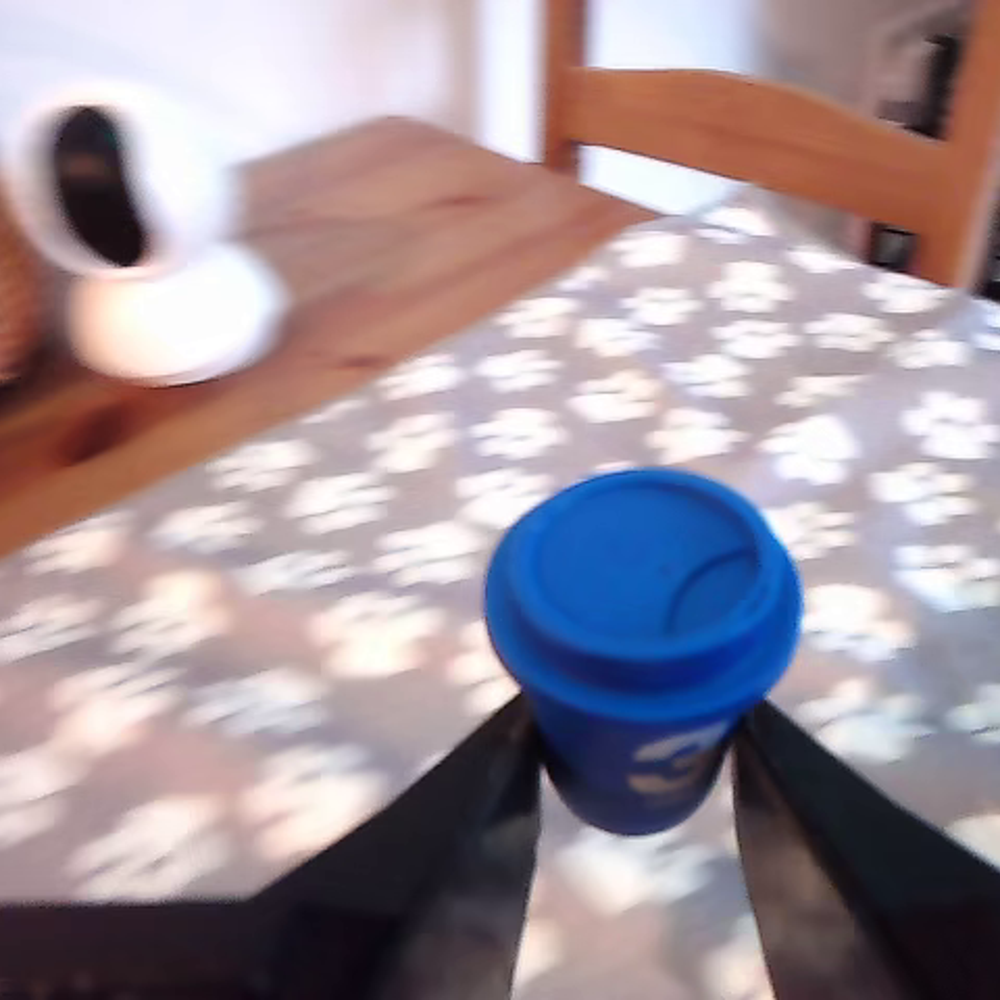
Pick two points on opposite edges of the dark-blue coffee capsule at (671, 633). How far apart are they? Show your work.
True span: about 3.2 cm
Opposite edges: (527, 698), (799, 576)
Span in pixels = sqrt((799 - 527)^2 + (698 - 576)^2) = 298 px
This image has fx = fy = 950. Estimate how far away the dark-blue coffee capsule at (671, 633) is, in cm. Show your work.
Distance from the camera = focal length * true span / span in pixels = 950 * 3.2 / 298 = 10.2 cm
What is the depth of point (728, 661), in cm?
9.5
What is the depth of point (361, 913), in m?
0.071
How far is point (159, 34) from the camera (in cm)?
71.2
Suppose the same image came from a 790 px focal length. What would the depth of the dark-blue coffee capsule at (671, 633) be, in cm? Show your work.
Distance from the camera = focal length * true span / span in pixels = 790 * 3.2 / 298 = 8.5 cm
